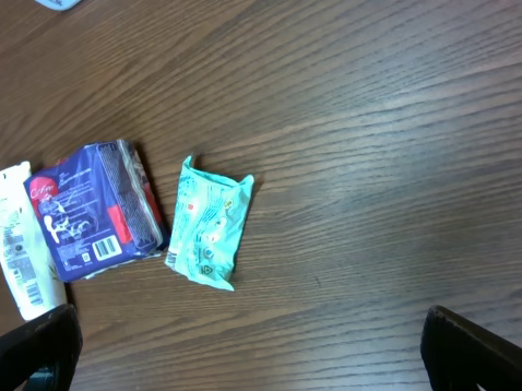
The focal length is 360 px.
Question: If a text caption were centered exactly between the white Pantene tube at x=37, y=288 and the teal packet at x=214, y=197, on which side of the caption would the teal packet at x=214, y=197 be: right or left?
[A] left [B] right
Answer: B

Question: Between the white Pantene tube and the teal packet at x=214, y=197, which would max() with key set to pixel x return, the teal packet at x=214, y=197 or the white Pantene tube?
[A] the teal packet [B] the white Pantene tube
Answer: A

